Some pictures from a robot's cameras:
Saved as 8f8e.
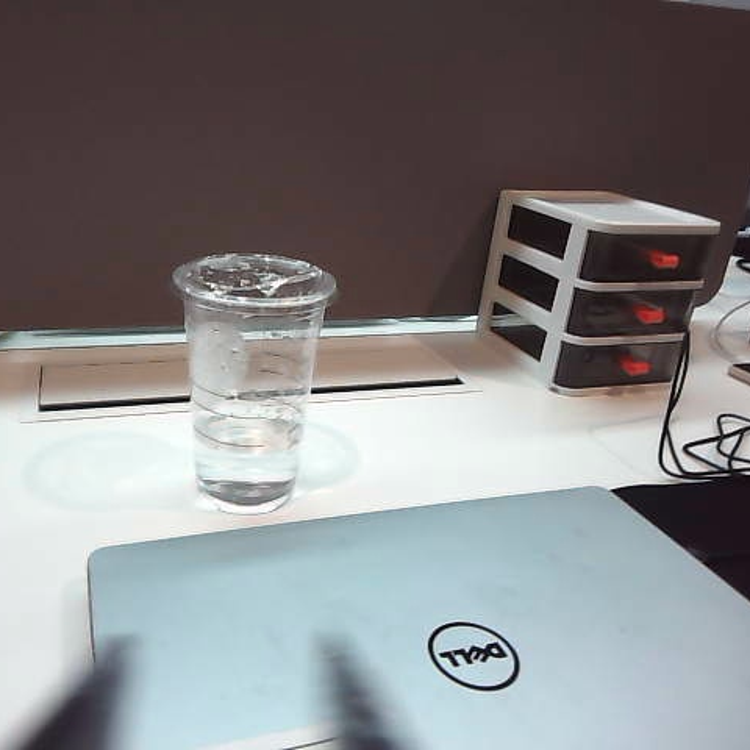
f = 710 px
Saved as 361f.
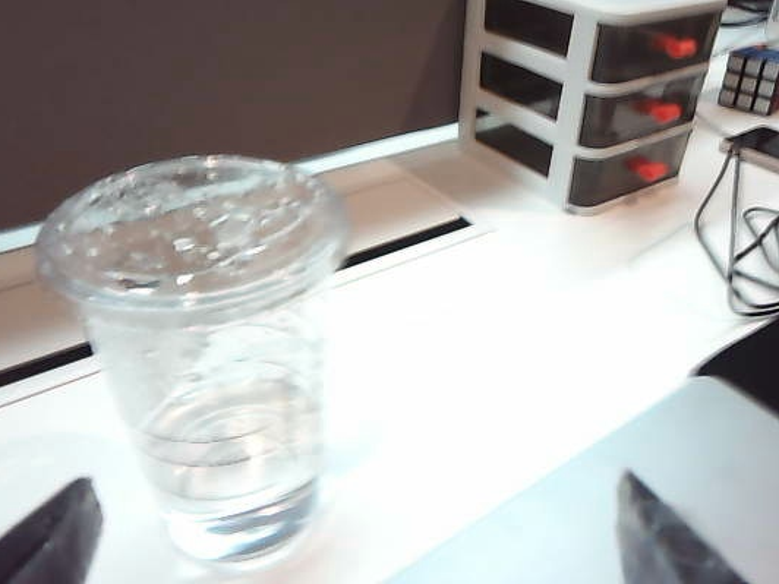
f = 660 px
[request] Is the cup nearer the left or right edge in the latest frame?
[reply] Left
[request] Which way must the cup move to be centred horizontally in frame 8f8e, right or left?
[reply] Right
